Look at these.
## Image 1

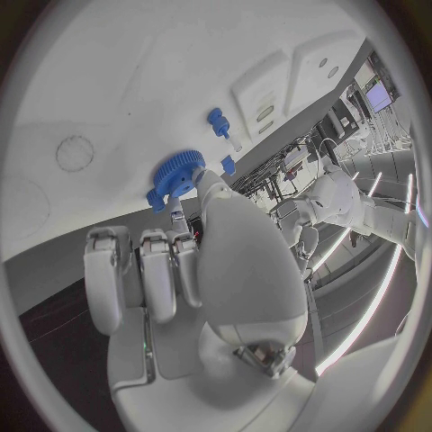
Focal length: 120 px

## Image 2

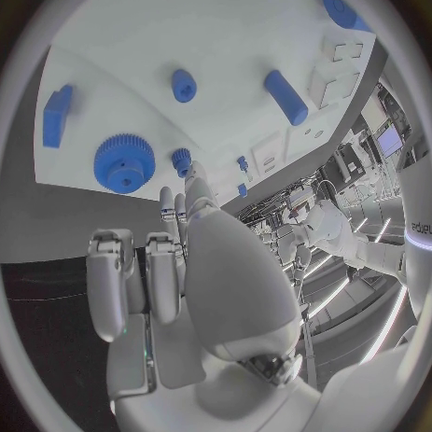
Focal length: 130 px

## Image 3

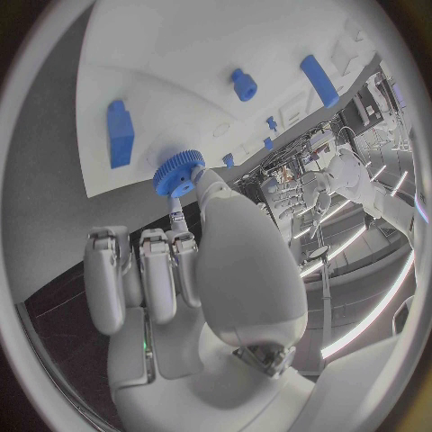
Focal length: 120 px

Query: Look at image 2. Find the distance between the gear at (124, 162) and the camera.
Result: 87 mm.
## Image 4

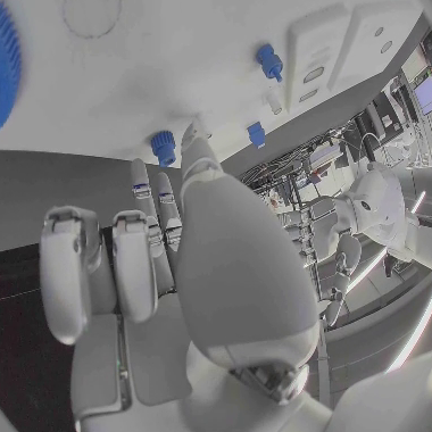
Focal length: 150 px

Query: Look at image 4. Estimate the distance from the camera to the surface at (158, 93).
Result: 80 mm.
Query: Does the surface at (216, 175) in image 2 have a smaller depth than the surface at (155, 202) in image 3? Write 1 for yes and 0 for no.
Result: 1
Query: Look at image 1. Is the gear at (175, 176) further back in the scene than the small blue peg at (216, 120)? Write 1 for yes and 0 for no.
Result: 1
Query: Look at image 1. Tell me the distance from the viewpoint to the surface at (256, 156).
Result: 337 mm.
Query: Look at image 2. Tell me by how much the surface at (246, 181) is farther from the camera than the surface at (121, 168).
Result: 207 mm.
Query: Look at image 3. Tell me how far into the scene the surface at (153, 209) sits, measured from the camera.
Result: 296 mm.
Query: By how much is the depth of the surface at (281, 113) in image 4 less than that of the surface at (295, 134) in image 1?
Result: 170 mm.
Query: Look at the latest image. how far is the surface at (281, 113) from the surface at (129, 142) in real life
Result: 187 mm.
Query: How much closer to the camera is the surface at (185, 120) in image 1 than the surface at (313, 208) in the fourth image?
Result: 151 mm.
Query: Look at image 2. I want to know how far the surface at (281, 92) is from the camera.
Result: 67 mm.
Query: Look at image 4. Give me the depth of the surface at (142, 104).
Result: 81 mm.
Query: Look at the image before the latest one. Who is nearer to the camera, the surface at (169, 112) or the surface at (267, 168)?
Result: The surface at (169, 112).
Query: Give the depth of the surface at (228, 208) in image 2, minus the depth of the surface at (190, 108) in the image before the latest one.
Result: 367 mm.
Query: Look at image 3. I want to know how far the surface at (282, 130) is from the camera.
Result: 248 mm.
